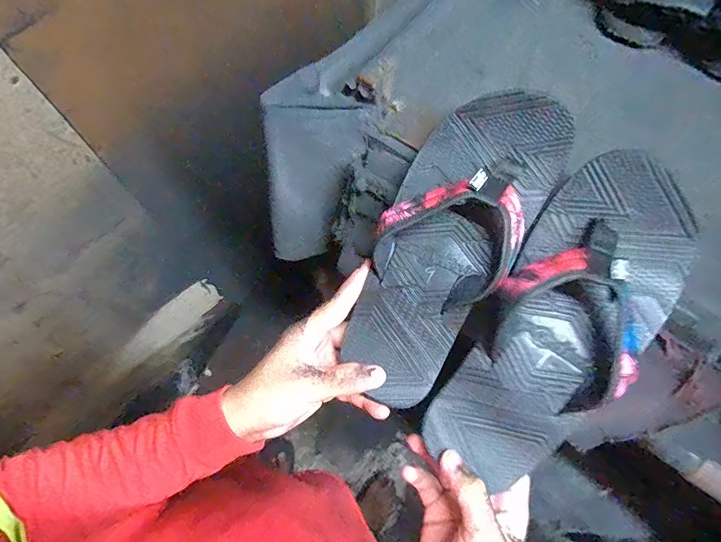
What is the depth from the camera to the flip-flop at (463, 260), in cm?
33.3
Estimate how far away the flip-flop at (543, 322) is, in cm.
29.9
